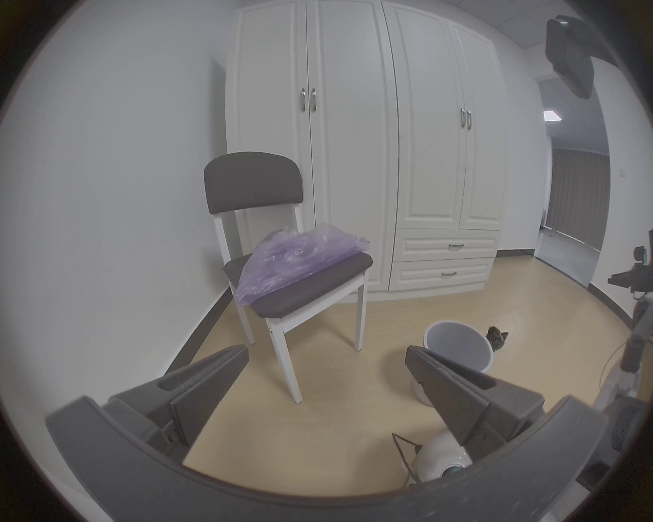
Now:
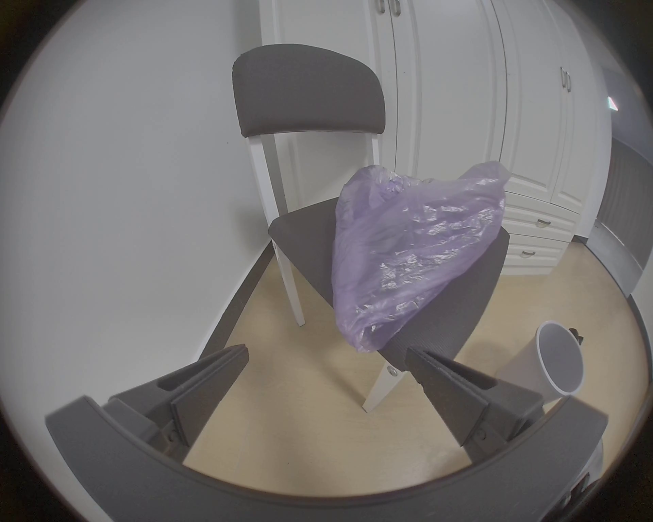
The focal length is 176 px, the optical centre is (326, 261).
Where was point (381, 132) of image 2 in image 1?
[300, 201]
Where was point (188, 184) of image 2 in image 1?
[173, 234]
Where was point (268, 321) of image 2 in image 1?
[227, 341]
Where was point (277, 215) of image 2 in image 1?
[229, 260]
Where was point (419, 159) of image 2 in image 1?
[332, 216]
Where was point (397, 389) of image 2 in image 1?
[322, 386]
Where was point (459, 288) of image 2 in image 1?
[296, 286]
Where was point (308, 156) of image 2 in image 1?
[256, 218]
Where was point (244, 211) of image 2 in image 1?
[212, 256]
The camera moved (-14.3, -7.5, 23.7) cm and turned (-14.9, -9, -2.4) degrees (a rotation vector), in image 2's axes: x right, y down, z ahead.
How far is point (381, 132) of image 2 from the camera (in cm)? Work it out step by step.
Match in image 1: (300, 201)
Lens distortion: too large to triangulate
Depth by eye ≈ 42.1 cm
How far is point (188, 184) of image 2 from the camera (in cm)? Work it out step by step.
Match in image 1: (173, 234)
Lens distortion: too large to triangulate
Depth by eye ≈ 42.6 cm
